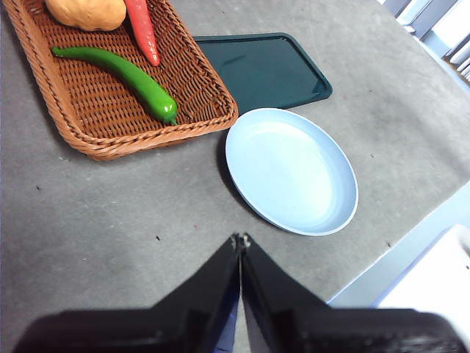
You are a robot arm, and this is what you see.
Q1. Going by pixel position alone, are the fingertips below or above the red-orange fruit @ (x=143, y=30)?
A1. Below

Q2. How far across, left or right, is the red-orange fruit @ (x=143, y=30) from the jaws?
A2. 12.7 cm to the left

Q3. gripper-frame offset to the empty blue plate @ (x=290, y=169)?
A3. 7.0 cm to the right; 8.3 cm down; 32.9 cm forward

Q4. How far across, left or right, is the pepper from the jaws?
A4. 13.4 cm to the left

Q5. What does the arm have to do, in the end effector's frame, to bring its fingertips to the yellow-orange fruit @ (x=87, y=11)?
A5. 18.4 cm to the left; 11.7 cm up; 33.0 cm forward

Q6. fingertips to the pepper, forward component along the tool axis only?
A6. Around 29.5 cm

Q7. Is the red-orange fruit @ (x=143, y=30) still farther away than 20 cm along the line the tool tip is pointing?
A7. Yes

